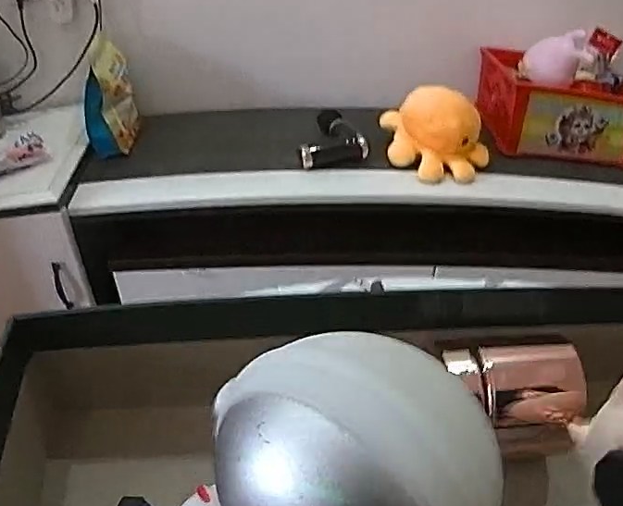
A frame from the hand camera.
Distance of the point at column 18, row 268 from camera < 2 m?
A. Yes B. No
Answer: A
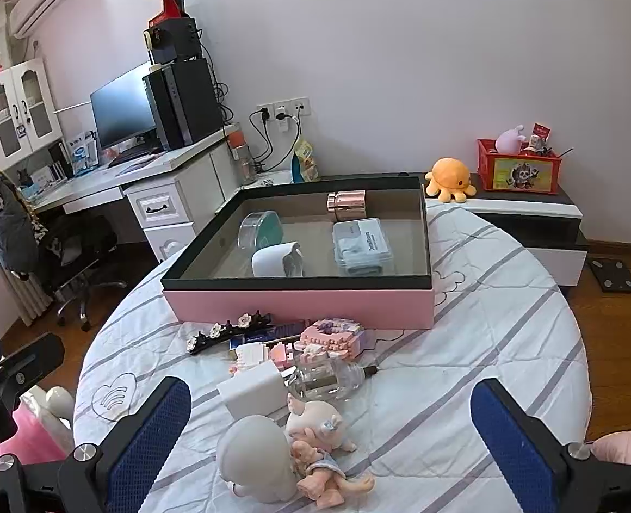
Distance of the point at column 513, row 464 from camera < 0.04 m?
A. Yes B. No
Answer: B
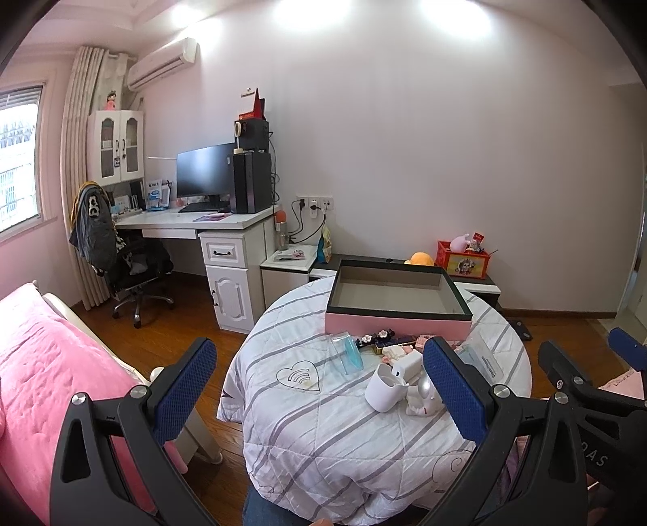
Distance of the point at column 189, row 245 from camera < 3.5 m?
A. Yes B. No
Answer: A
